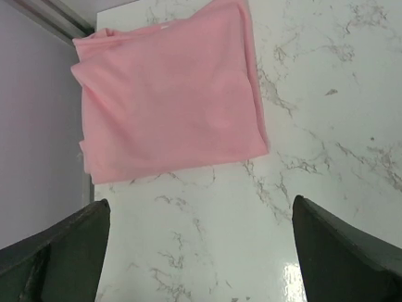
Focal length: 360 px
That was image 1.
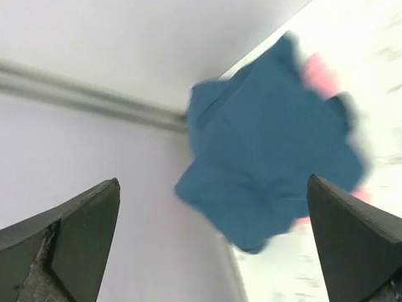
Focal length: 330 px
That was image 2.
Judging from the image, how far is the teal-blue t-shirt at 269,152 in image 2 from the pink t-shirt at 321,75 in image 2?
12.8 centimetres

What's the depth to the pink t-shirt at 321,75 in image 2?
40.4 centimetres

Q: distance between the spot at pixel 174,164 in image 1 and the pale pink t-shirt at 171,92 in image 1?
8.1 centimetres

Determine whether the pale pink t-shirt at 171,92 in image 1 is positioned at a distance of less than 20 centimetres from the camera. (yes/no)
no

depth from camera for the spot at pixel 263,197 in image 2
37.8 centimetres

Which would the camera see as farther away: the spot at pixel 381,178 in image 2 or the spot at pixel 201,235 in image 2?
the spot at pixel 201,235 in image 2

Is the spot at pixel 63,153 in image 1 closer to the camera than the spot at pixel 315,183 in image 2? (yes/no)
no

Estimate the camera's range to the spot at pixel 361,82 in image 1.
36.2 centimetres

